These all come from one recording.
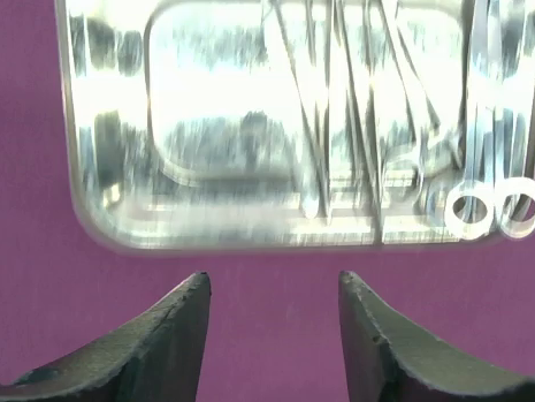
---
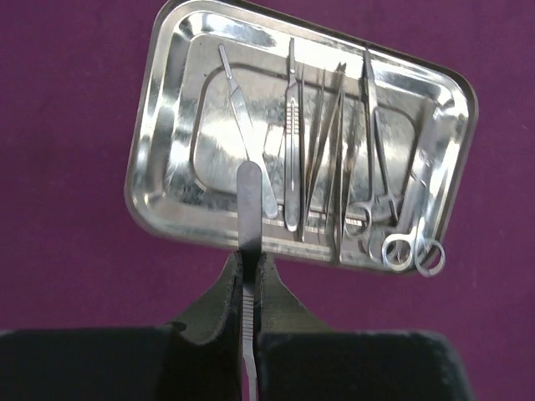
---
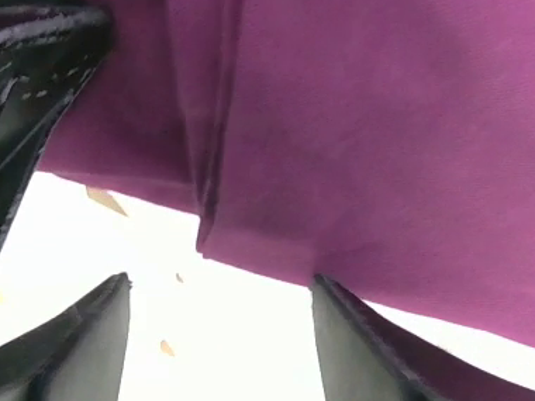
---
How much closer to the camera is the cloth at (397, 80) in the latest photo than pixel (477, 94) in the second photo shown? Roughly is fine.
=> 0.14m.
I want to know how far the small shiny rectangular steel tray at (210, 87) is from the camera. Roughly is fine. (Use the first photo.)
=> 0.23m.
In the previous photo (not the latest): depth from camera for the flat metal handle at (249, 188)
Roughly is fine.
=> 0.14m.
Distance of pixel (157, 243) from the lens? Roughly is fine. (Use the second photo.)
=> 0.23m.
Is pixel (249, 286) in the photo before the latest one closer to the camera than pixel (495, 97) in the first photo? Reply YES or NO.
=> YES.
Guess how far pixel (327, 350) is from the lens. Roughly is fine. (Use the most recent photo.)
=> 0.12m.
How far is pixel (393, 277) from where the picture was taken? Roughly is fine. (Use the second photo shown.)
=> 0.27m.
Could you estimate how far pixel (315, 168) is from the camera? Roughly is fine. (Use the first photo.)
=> 0.24m.
